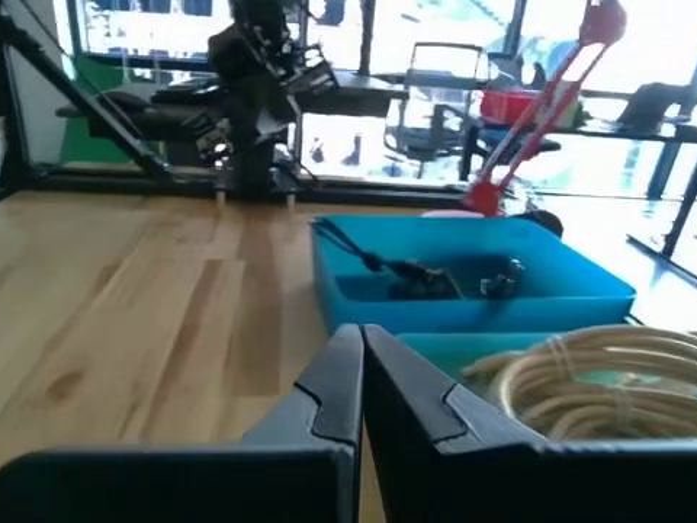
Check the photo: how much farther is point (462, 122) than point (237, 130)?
2.47 m.
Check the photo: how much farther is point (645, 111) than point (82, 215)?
2.09 m.
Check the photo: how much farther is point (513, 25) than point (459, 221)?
2.86 m.
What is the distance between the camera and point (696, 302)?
2.62 m.
